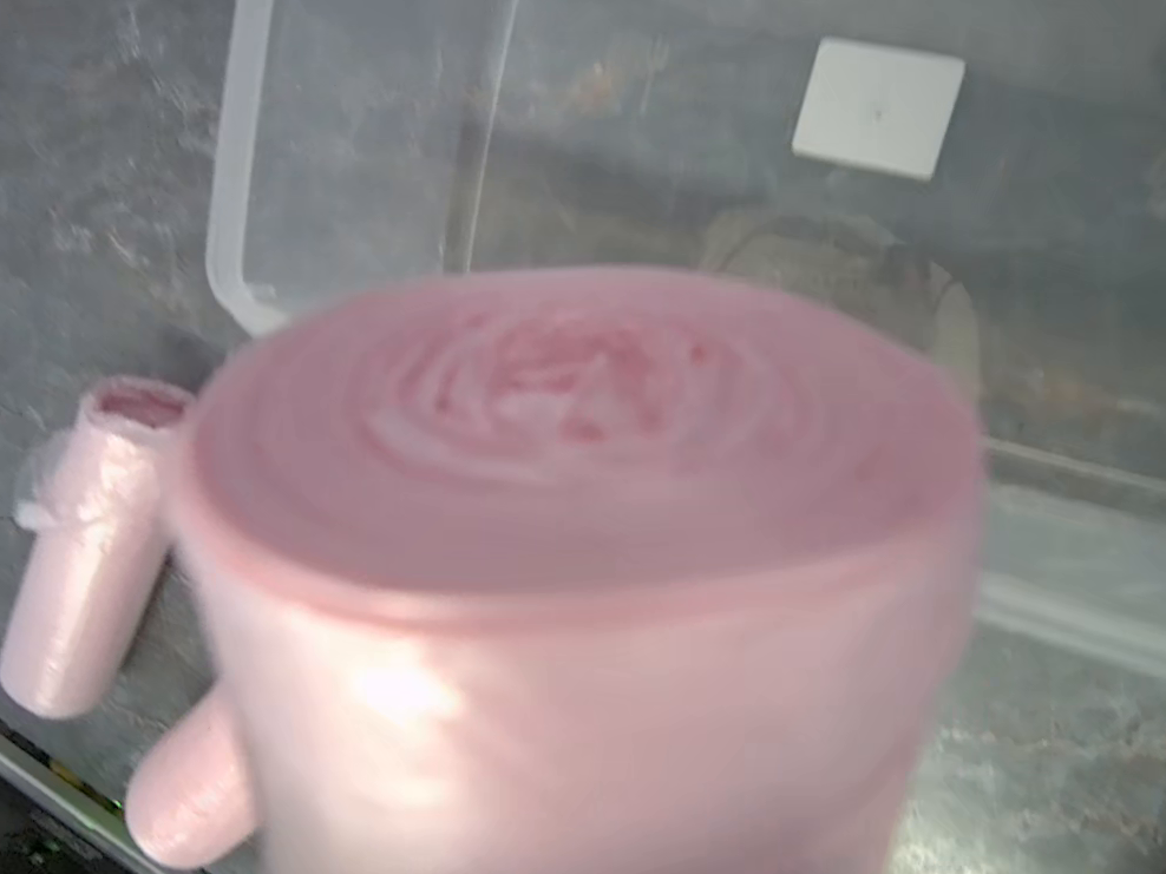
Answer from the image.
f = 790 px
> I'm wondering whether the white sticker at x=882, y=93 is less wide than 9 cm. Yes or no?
yes
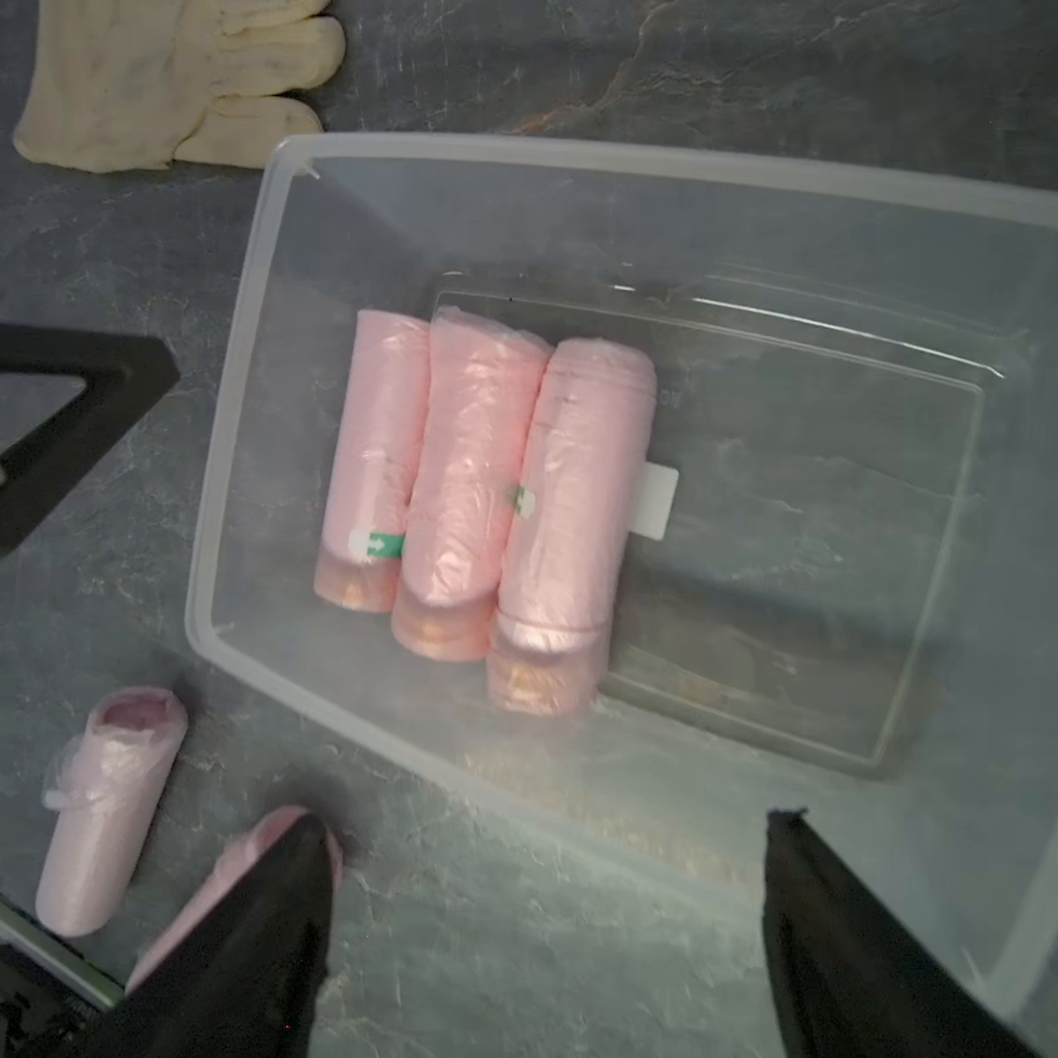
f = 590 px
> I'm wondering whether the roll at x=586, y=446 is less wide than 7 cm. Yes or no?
yes
